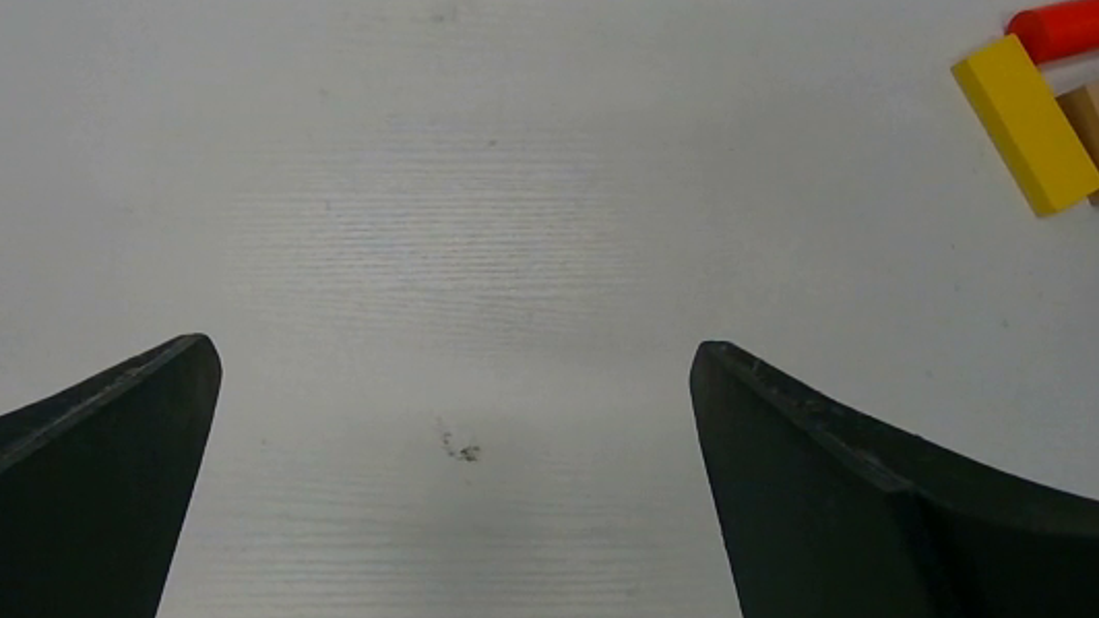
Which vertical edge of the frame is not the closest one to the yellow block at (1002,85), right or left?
left
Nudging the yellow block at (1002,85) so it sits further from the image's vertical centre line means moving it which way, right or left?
right
